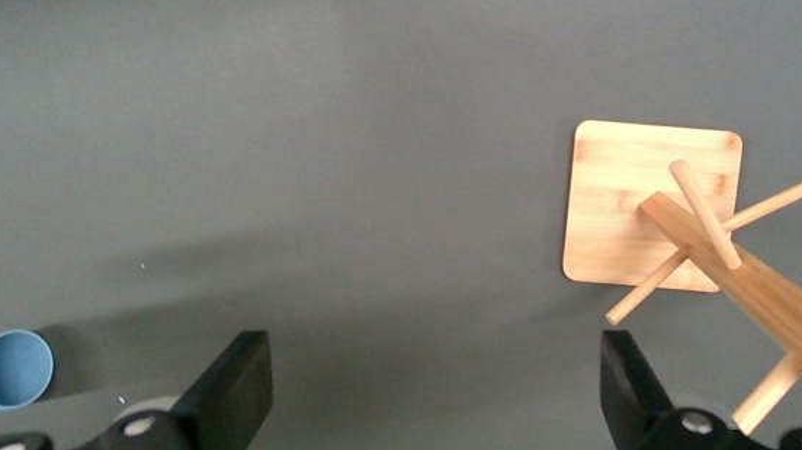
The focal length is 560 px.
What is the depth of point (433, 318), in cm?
58.3
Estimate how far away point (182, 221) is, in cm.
59.0
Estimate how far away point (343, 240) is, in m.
0.581
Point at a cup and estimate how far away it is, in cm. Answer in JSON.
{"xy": [23, 359], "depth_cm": 59.8}
